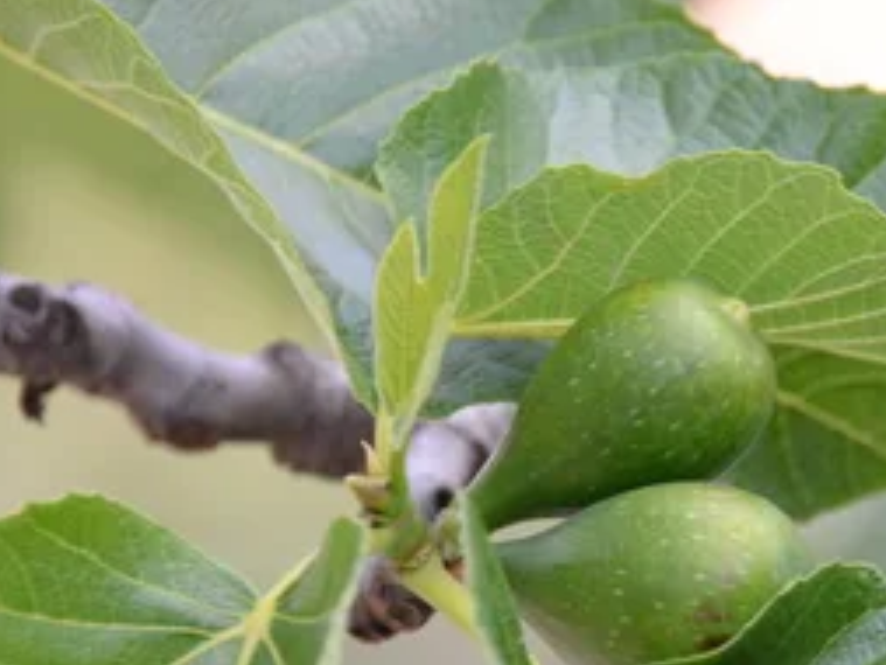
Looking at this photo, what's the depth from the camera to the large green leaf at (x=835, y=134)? 44.6 centimeters.
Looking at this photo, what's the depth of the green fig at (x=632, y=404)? 40.2 centimeters.
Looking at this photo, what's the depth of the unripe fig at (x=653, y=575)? 39.8 centimeters.
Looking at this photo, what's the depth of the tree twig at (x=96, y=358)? 45.9 centimeters.
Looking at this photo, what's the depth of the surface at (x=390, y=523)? 40.6 centimeters.
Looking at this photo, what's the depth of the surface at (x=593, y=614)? 40.4 centimeters.
